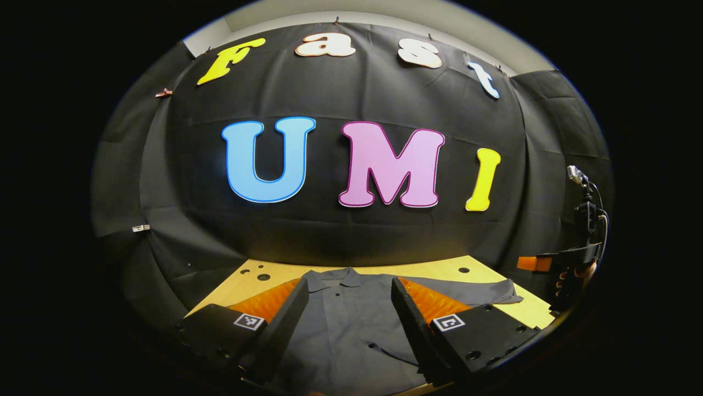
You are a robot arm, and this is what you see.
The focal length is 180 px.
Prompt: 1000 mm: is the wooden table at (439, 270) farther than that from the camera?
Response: nope

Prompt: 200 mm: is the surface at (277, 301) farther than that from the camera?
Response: nope

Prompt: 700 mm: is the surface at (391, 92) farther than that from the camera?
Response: nope

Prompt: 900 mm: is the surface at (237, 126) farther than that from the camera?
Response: nope

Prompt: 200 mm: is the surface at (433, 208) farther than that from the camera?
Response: yep

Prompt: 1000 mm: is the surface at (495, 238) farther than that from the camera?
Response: nope

